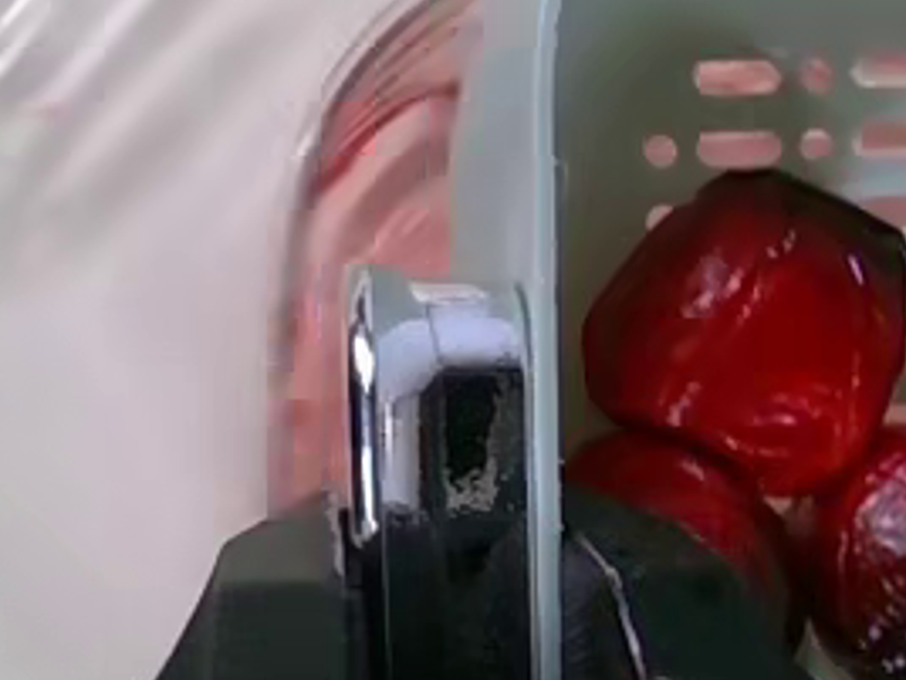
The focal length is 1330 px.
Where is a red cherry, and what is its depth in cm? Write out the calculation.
Location: (752, 323)
Endpoints: (626, 261), (890, 390)
Size in pixels = √((890 − 626)² + (390 − 261)²) = 294 px
Real size ≈ 2.8 cm
Distance from the camera = focal length × real size ÷ size in pixels = 1330 × 2.8 ÷ 294 = 12.7 cm
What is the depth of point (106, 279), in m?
0.229
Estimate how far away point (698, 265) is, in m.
0.126
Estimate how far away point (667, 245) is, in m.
0.128
